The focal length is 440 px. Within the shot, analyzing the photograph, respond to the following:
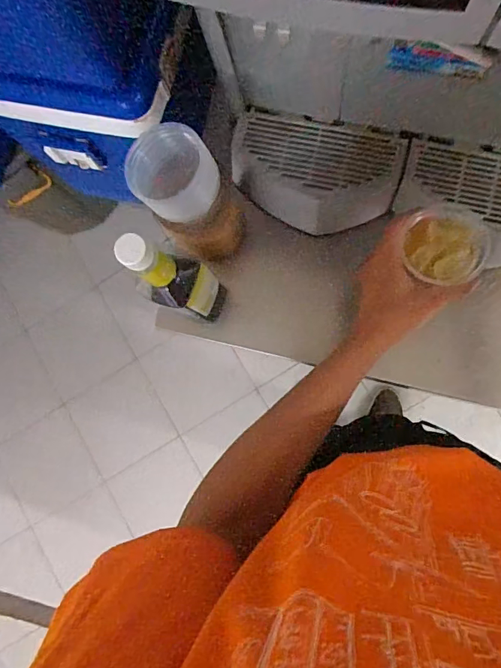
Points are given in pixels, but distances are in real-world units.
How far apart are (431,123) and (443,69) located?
5.8 centimetres

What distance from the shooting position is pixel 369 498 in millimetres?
322

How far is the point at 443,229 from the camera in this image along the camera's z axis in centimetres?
47.2

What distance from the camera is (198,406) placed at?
4.999ft

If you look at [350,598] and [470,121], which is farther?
[470,121]

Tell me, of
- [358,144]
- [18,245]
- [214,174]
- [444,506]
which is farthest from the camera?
[18,245]

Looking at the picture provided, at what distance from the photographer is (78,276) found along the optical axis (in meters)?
1.504

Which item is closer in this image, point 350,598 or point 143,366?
point 350,598

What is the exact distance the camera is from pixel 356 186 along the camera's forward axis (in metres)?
0.591

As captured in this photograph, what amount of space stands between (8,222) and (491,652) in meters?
1.514

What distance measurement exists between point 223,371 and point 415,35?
3.916 feet

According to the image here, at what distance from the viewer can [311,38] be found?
1.730 feet

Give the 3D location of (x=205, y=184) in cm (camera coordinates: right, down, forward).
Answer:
(-4.9, -16.5, 49.2)

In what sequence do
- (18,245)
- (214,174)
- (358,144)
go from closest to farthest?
(214,174), (358,144), (18,245)

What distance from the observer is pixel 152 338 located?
1514mm

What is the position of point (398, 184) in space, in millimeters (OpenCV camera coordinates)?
(195, -197, 585)

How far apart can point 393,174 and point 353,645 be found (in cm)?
53.0

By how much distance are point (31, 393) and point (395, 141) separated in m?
1.452

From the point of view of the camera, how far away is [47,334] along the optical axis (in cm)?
154.1

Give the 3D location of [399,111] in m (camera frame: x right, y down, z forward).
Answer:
(0.187, -0.279, 0.557)

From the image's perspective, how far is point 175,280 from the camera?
1.589ft

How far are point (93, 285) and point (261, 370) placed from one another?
0.644 m

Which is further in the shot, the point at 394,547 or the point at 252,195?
the point at 252,195
